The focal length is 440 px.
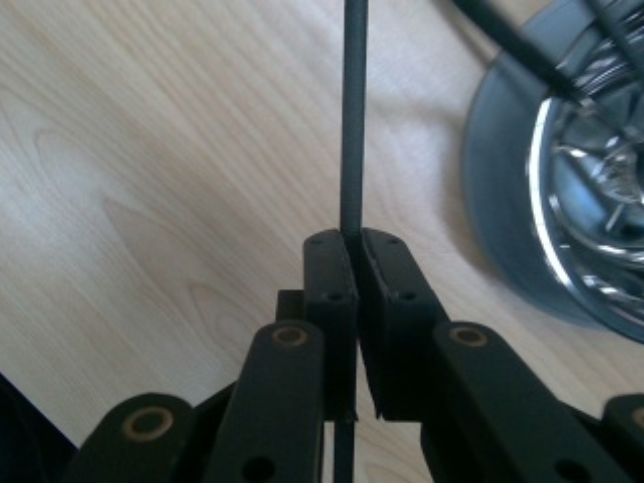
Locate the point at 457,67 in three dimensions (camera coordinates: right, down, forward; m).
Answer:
(0.060, -0.077, 0.195)

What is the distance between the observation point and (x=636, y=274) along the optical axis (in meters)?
0.194

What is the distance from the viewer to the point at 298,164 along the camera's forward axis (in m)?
0.199

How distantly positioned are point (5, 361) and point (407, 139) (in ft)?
0.728

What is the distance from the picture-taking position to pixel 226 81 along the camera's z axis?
193 mm

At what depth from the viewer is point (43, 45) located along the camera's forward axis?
0.623 ft

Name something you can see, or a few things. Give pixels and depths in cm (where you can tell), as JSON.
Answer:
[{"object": "thin black rod", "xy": [353, 121]}, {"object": "shiny metal bowl", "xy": [628, 190], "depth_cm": 19.5}]

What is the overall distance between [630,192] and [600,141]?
0.026 meters

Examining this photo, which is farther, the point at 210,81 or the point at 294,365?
the point at 210,81

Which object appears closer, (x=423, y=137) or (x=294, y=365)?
(x=294, y=365)

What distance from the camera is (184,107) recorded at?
19.5cm

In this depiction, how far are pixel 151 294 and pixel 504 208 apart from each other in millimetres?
169

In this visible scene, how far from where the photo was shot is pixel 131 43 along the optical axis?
0.625 ft

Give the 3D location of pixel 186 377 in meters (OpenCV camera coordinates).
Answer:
(-0.067, 0.067, 0.213)

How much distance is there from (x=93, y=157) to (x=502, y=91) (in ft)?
0.609

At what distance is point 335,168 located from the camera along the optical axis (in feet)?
0.656

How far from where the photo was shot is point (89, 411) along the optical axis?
21.5cm

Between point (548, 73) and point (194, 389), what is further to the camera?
point (194, 389)
